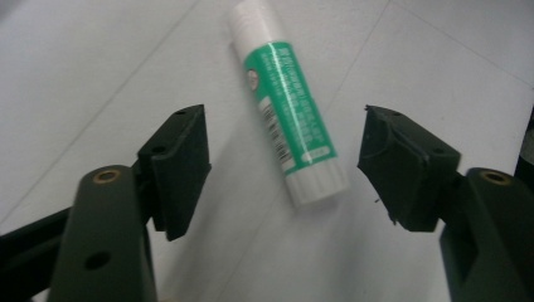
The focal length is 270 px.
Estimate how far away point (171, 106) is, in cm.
13.3
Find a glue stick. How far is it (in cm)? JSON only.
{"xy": [316, 179], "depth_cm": 11.4}
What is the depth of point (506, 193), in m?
0.065
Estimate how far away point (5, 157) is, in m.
0.117
